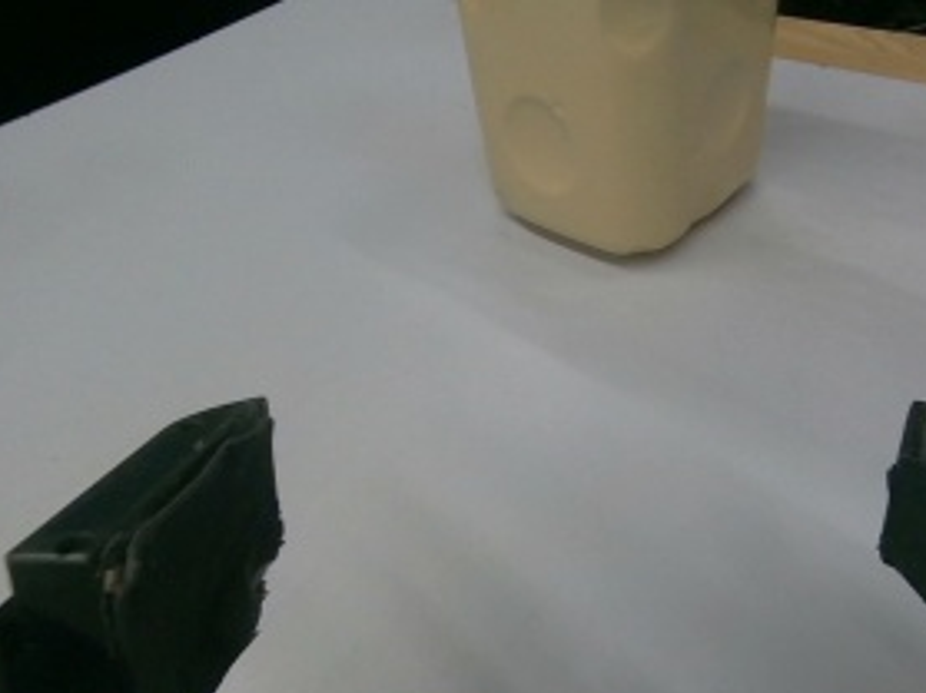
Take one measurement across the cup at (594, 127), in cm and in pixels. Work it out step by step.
True size ≈ 9.5 cm
Endpoints: (482, 127), (761, 127)
Size in pixels = 761 - 482 = 279 px
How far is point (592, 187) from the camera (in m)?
0.231
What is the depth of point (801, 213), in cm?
25.8
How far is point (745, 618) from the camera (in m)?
0.160
